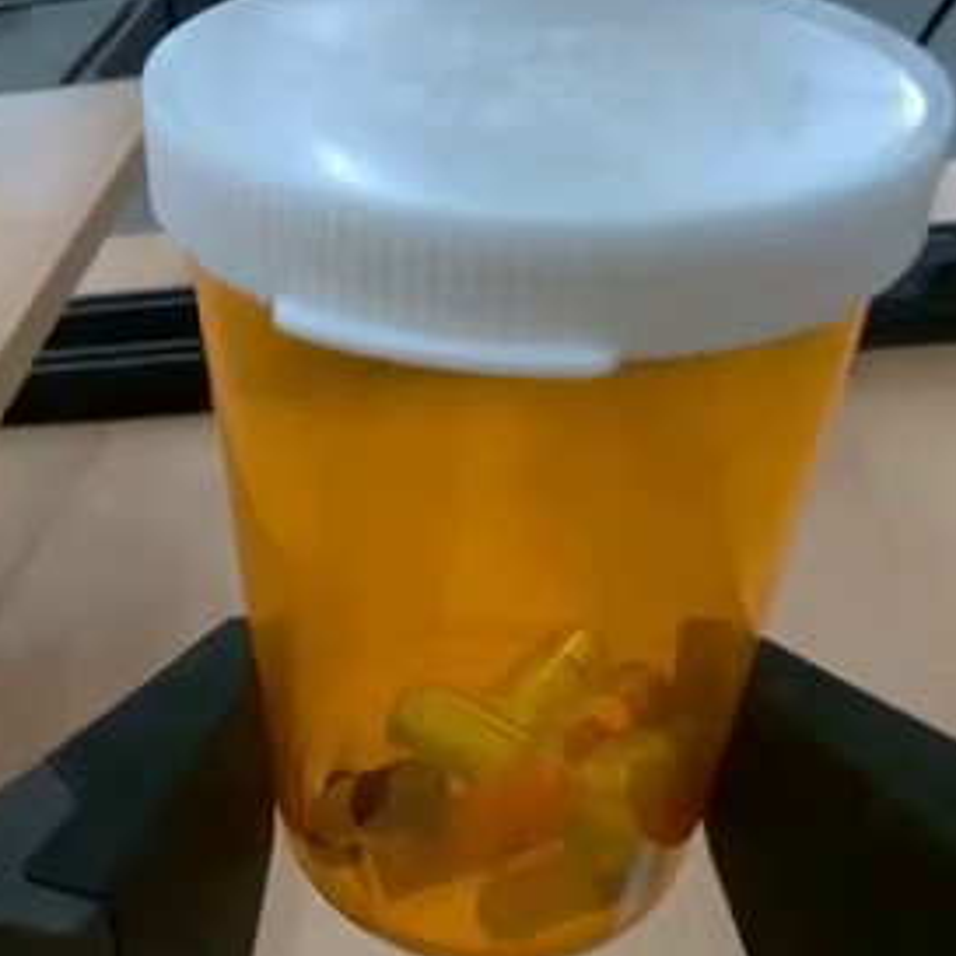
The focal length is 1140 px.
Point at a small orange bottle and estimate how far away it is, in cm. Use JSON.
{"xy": [544, 180], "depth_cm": 5.7}
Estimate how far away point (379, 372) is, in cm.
6.1
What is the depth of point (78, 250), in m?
0.32
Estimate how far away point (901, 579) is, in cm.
37.1
